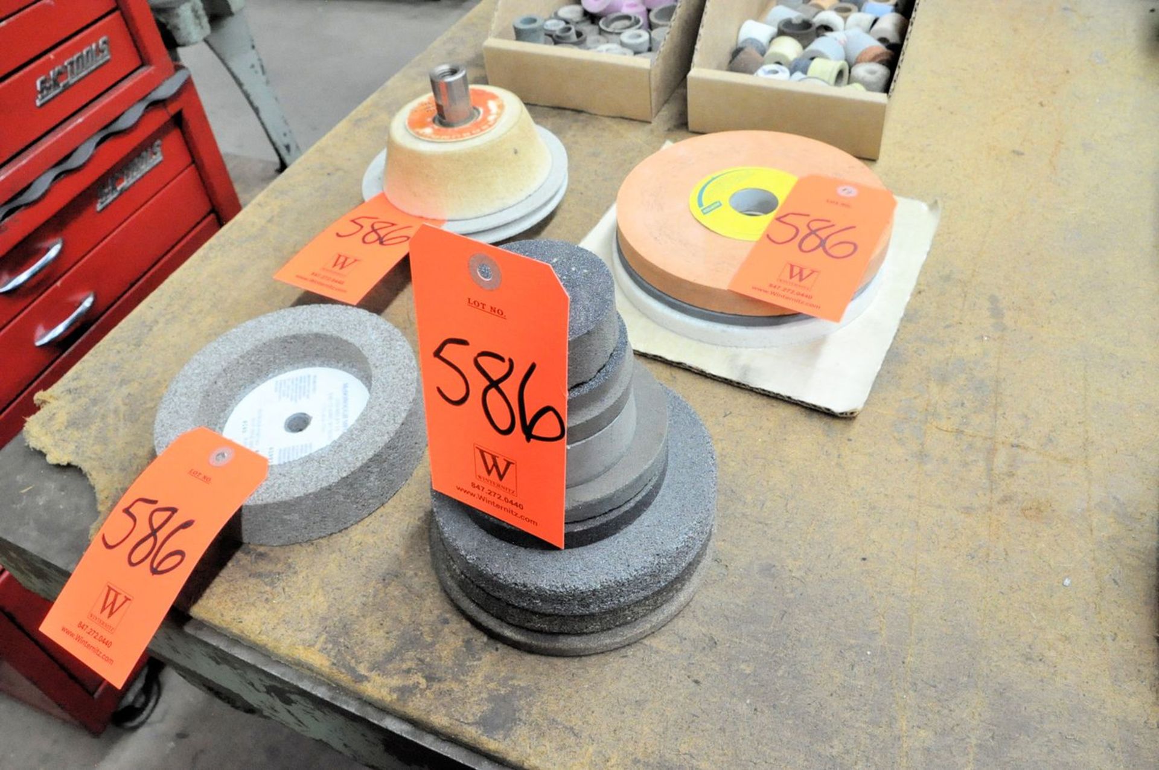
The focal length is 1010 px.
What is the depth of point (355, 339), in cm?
72.2
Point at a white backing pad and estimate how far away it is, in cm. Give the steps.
Location: (792, 354)
Edge pixels: (632, 340), (899, 319)
Span in the image = sqrt((899 - 632)**2 + (340 - 319)**2) = 268 px
Physical span ~ 20.1 cm
Distance from the camera = focal length * physical span / span in the image = 1010 * 20.1 / 268 = 75.8 cm
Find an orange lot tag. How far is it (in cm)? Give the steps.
Location: (494, 378)
Edge pixels: (466, 239), (521, 529)
Span in the image = sqrt((521 - 466)**2 + (529 - 239)**2) = 295 px
Physical span ~ 14.5 cm
Distance from the camera = focal length * physical span / span in the image = 1010 * 14.5 / 295 = 49.6 cm
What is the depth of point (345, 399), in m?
0.72
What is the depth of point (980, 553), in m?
0.64
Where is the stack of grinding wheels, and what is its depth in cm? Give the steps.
Location: (604, 497)
Edge pixels: (559, 654), (608, 272)
Span in the image = sqrt((608 - 559)**2 + (654 - 272)**2) = 385 px
Physical span ~ 22.5 cm
Distance from the camera = focal length * physical span / span in the image = 1010 * 22.5 / 385 = 59.0 cm
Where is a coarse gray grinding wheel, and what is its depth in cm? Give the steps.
Location: (570, 639)
Edge pixels: (454, 604), (675, 616)
Span in the image = sqrt((675 - 454)**2 + (616 - 604)**2) = 221 px
Physical span ~ 13.3 cm
Distance from the camera = focal length * physical span / span in the image = 1010 * 13.3 / 221 = 60.8 cm
